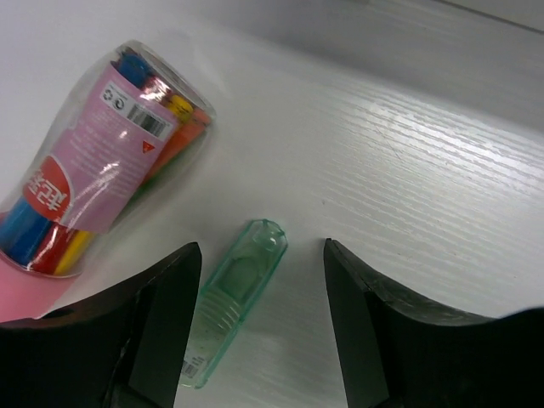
- Tell me the distance from the camera to pixel x=175, y=391. Report lengths in cm.
- Approximately 11.1 centimetres
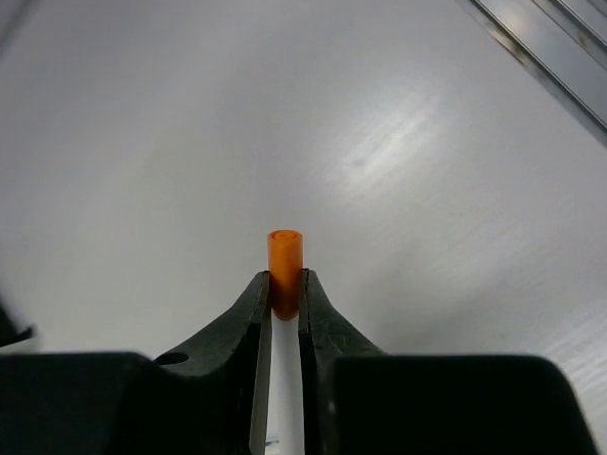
- Tell me the distance from the camera to pixel x=508, y=32. Report lengths in cm.
- Approximately 22.9 centimetres
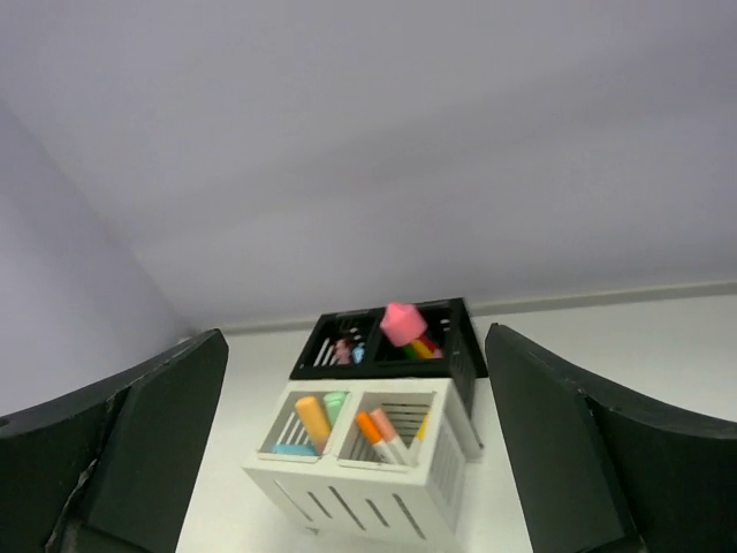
- Tell me the distance from the camera to pixel x=489, y=482. Report lengths in cm.
- Approximately 45.4 centimetres
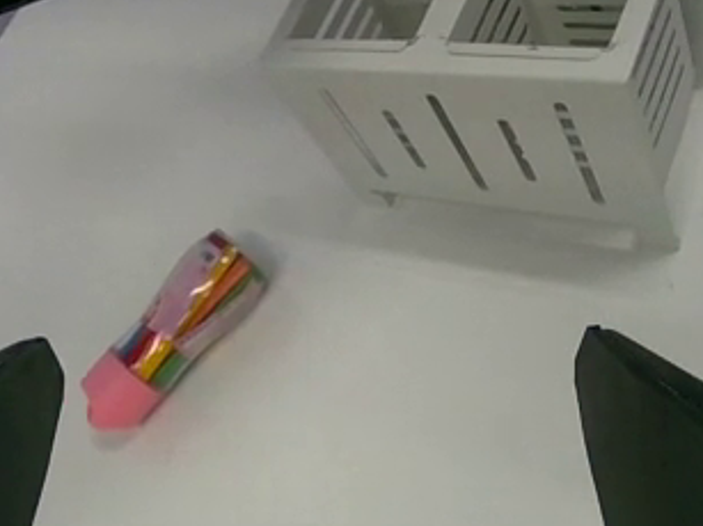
- Tell me the distance from the camera to pixel x=259, y=81. Report lengths in cm.
- Approximately 64.3 centimetres
